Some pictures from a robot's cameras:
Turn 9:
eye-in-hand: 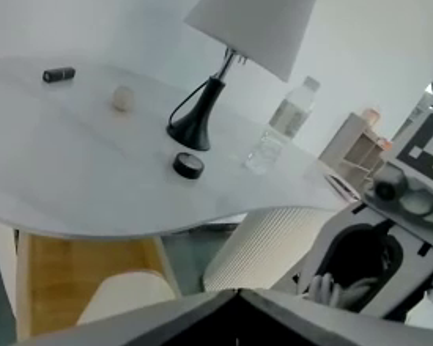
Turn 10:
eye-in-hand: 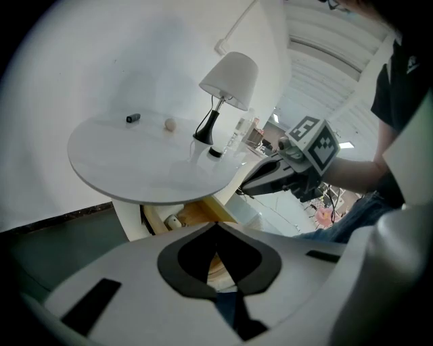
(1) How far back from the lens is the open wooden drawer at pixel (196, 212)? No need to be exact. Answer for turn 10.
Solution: 0.40 meters
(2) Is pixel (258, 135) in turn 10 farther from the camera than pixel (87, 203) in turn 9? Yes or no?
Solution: yes
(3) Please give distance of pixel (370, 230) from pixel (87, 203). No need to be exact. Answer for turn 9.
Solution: 0.27 meters
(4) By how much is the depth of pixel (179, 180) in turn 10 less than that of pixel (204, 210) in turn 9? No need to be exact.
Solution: 0.14 meters
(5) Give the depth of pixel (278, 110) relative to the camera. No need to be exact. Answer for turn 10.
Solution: 3.48 meters
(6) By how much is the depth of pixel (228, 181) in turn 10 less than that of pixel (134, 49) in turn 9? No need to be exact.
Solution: 0.39 meters
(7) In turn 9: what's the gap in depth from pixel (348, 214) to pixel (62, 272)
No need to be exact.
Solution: 0.17 meters
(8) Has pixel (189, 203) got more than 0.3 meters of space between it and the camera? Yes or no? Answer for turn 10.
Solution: yes
